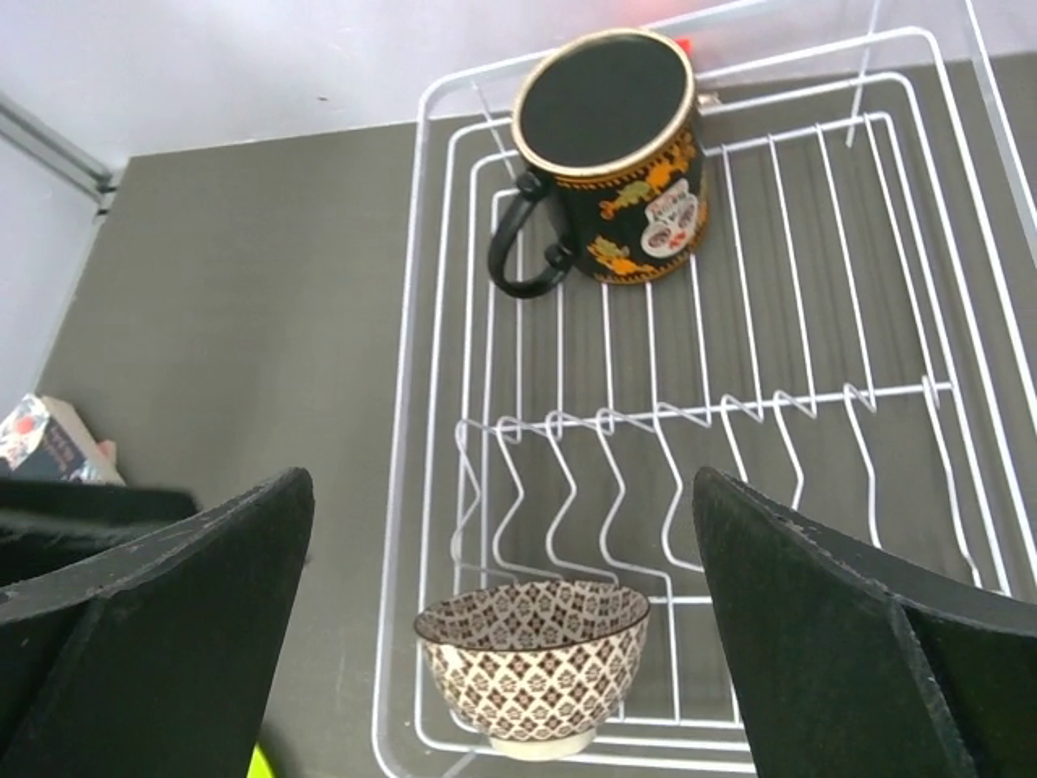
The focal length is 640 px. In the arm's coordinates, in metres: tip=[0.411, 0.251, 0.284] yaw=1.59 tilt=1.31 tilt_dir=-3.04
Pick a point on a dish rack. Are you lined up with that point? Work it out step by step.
Dish rack: pixel (810, 276)
Going straight down, the gripper lands at: (631, 589)
Gap right in the image ≈ 0.124 m
Gap up in the image ≈ 0.194 m
Image right, in the arm's axes = (cos(yaw), sin(yaw)) = (cos(1.59), sin(1.59)) = (-0.019, 1.000)
Image up, in the arm's axes = (-sin(yaw), cos(yaw)) = (-1.000, -0.019)
Move = gap right × image right + gap up × image up = 0.124 × (-0.019, 1.000) + 0.194 × (-1.000, -0.019) = (-0.196, 0.120) m
Target = tip + move = (0.411, 0.251) + (-0.196, 0.120) = (0.215, 0.371) m
Distance to move = √((-0.196)² + 0.120²) = 0.230 m
Lined up (within 0.02 m)? 0.230 ≥ 0.02, so no
